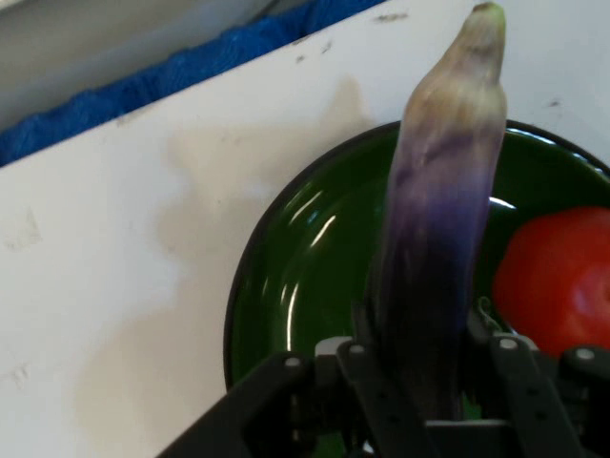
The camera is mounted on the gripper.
<question>Of the two, point 92,380 and the eggplant at pixel 443,210, which one is farther back? Reply in plain English.</question>
<answer>Point 92,380 is the more distant one.</answer>
<question>30 cm — is point 562,256 closer than that to the camera?</question>
<answer>yes</answer>
<question>depth from camera for point 335,275
Reply in plain English.</question>
<answer>I'd say 29.7 cm.</answer>
<question>Please determine whether point 102,32 is closer to the camera than point 396,27.</question>
<answer>no</answer>
